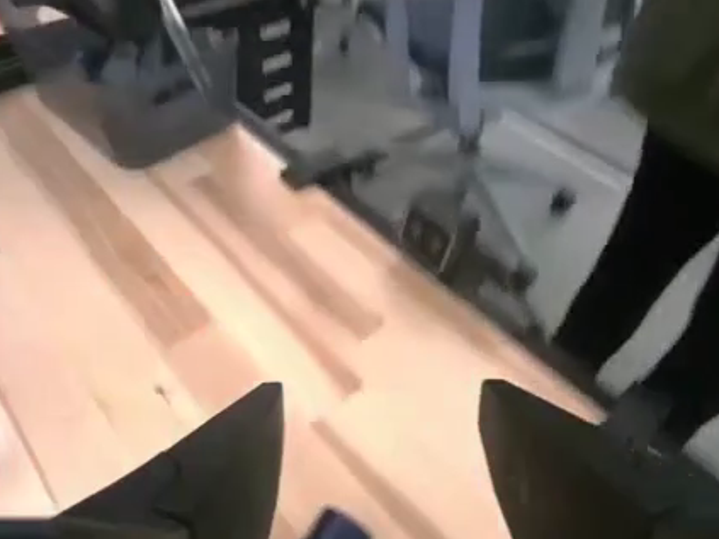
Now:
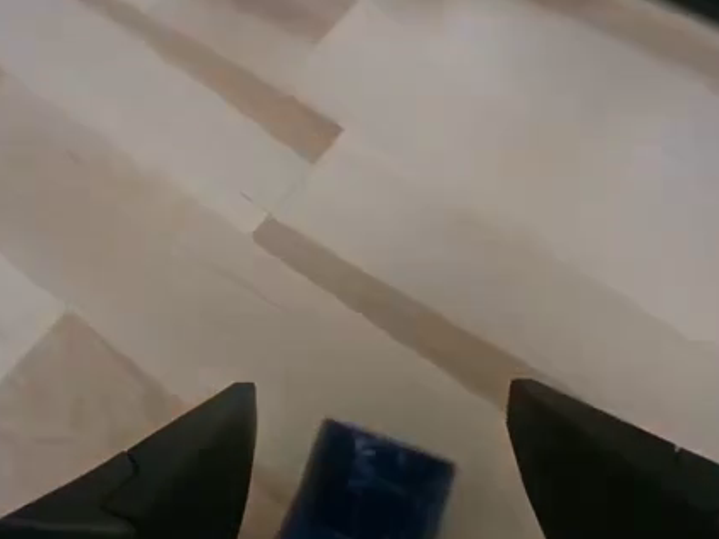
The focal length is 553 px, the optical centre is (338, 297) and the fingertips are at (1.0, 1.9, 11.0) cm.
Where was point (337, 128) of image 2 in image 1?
[362, 383]
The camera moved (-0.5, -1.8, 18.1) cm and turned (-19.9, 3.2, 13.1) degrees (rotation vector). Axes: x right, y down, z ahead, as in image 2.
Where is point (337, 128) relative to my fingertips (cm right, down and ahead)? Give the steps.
Same point in image 1: (362, 383)
Lens distortion: small
With the camera's turn undone = (362, 383) rotated by (19.9, -3.2, -13.1) degrees = (328, 186)
Shift in y = 186 - 128 = 58 px
Pixels from centre = 186 - 297 = -111 px
Depth = (focal length × move down - pixels from centre × move ahead) / shift = (553 × (-1.8) - (-111) × 18.1) / 58 = (-995.4 - (-2009.1)) / 58 = 1013.7 / 58 = 17.5 cm
Right of the camera = (x - centre x) × depth / focal length = (337 - 338) × 17.5 / 553 = 0.0 cm
Down from the camera = (y - centre y) × depth / focal length = (128 - 297) × 17.5 / 553 = -5.3 cm
From the fingertips = (right, down, depth) - fingertips = (0.0, -5.3, 17.5) - (1.0, 1.9, 11.0) = (-1.0, -7.2, 6.5) cm
Is that point where the fingertips would close? no
